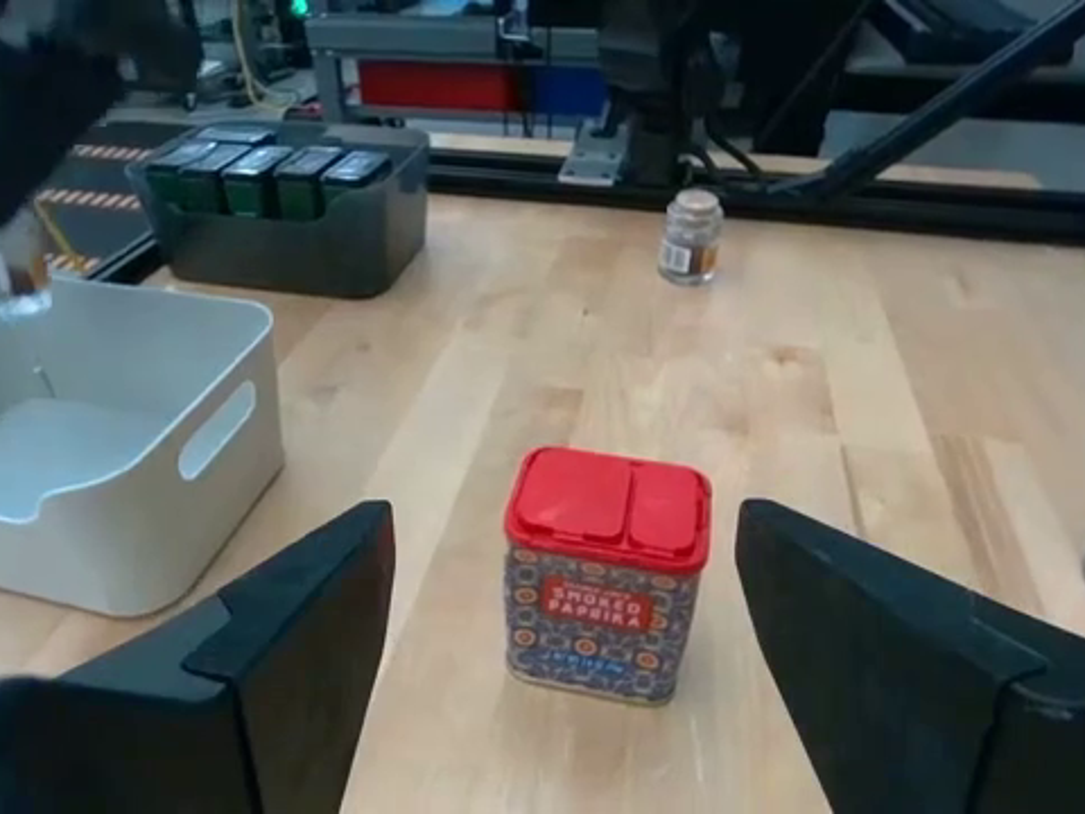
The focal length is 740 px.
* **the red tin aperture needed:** 0.06 meters
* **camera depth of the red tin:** 0.23 meters
